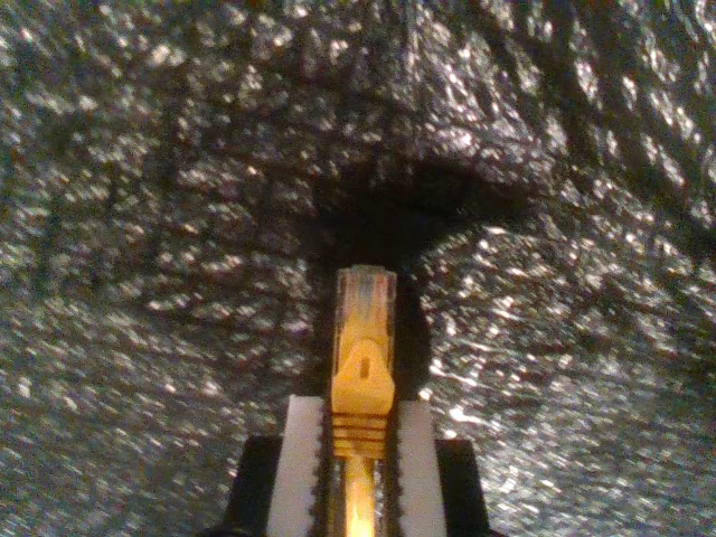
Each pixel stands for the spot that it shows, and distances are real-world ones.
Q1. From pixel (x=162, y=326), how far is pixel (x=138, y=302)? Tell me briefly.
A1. Looks like 0.3 inches.

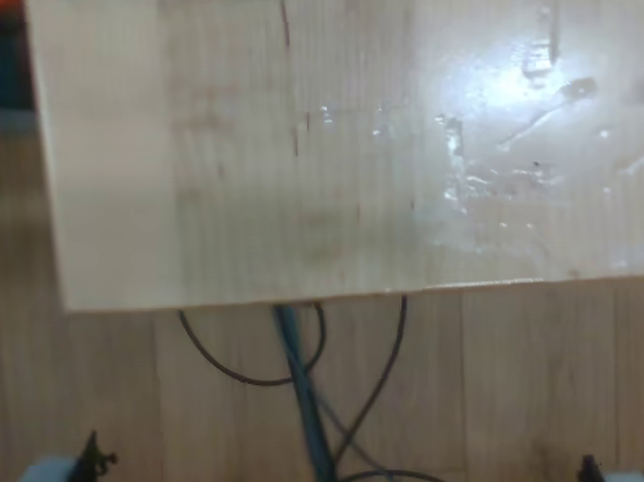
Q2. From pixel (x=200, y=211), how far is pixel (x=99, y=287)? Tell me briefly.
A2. Looks like 1.8 inches.

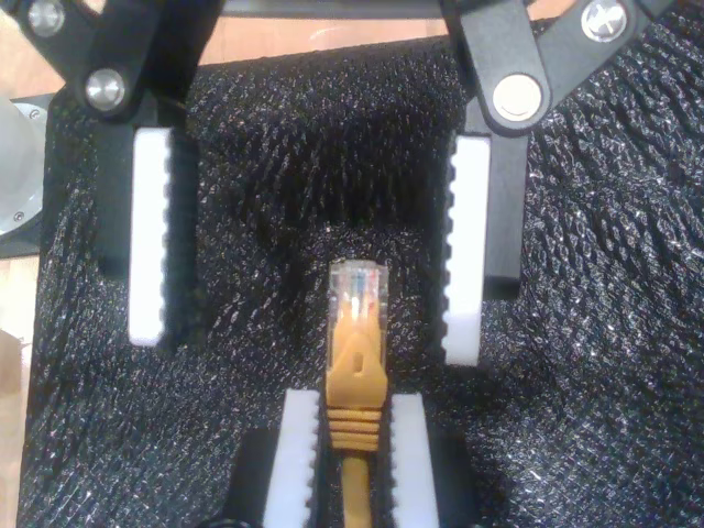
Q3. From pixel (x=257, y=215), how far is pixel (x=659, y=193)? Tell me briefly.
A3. Looks like 9.4 inches.

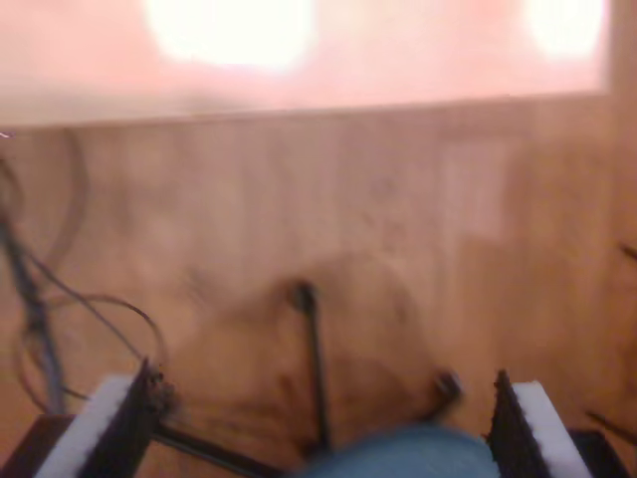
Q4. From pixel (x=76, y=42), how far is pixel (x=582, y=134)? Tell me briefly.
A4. Looks like 11.4 inches.

